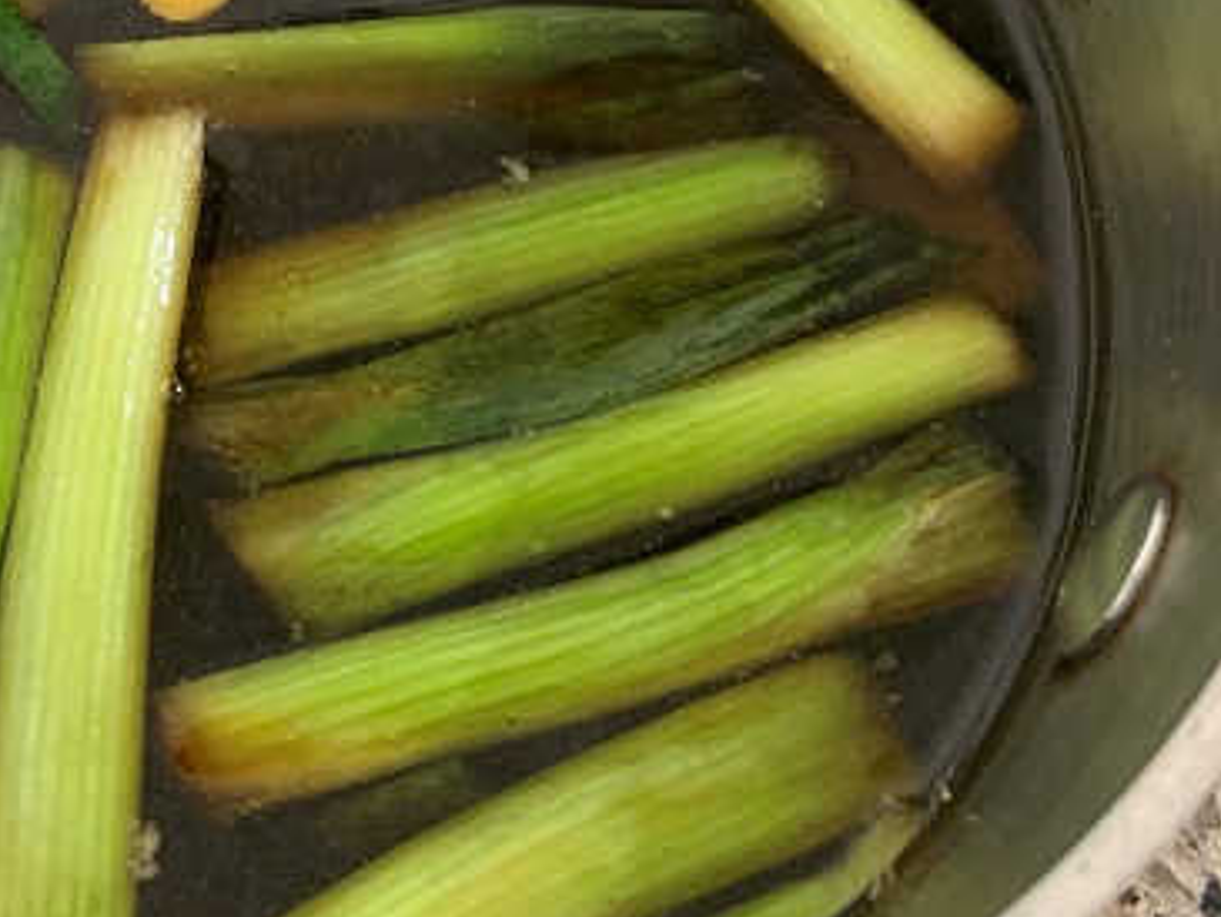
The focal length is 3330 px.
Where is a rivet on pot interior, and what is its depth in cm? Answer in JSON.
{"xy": [1112, 567], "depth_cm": 23.2}
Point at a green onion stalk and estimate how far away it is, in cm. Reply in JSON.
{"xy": [81, 607], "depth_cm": 22.5}
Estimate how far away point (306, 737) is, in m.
0.224
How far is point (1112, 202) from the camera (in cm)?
25.3
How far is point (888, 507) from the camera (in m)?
0.235
